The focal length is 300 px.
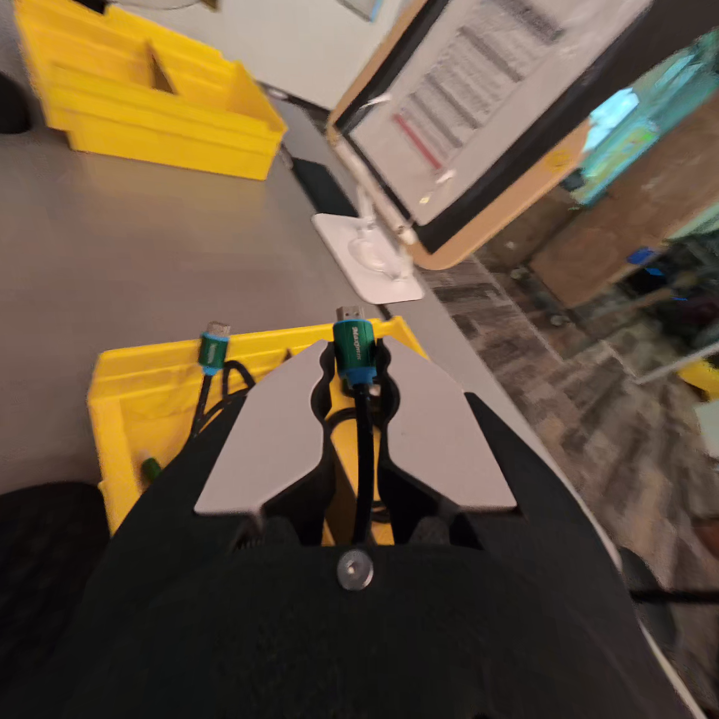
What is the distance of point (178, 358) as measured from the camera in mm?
228

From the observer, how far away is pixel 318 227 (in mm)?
561

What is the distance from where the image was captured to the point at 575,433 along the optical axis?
1.989 metres

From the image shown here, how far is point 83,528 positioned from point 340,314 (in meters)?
0.234

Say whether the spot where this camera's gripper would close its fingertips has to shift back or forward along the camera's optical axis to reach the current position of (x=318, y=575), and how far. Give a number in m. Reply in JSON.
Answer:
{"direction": "back", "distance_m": 0.096}

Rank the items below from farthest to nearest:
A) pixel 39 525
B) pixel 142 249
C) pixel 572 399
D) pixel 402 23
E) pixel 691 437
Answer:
pixel 691 437
pixel 572 399
pixel 402 23
pixel 142 249
pixel 39 525

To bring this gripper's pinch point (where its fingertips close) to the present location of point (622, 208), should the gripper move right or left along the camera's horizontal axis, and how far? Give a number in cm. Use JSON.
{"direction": "right", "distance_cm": 196.8}

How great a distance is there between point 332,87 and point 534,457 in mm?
3860

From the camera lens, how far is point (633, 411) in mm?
2642

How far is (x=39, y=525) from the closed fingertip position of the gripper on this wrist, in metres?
0.244

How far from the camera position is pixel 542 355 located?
7.826 ft

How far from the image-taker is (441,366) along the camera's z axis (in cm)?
52.0

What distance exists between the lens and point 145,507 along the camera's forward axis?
6.3 cm

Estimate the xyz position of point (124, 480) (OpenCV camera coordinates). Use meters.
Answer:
(-0.160, 0.082, 0.205)

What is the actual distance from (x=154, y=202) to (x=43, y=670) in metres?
0.472

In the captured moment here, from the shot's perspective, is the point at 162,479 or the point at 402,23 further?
the point at 402,23

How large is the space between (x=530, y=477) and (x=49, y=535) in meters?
0.288

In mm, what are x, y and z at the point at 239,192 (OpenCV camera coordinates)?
(-204, -285, 514)

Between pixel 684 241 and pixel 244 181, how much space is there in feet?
21.381

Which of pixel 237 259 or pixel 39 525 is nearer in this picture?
pixel 39 525

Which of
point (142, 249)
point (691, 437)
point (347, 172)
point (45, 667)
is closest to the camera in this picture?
point (45, 667)

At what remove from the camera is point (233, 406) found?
0.091 m

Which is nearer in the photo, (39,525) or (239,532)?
(239,532)

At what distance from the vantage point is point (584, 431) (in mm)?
2053

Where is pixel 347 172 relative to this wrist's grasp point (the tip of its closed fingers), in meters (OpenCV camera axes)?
(-0.029, -0.464, 0.613)

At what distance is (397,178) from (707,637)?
2.615 meters

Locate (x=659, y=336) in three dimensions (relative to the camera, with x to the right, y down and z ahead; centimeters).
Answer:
(453.2, -35.3, 455.5)
